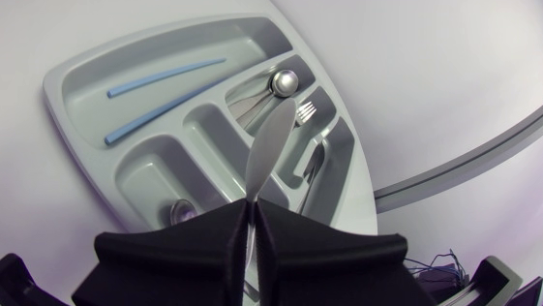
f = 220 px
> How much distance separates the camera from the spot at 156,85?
I'd estimate 0.195 m.
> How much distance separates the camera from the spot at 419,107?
I'd estimate 0.586 m.
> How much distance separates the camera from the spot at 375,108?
I'd estimate 0.658 m.
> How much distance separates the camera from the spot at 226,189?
I'd estimate 0.167 m.
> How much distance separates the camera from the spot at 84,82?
I'd estimate 0.126 m.
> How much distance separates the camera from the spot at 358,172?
I'd estimate 0.506 m.
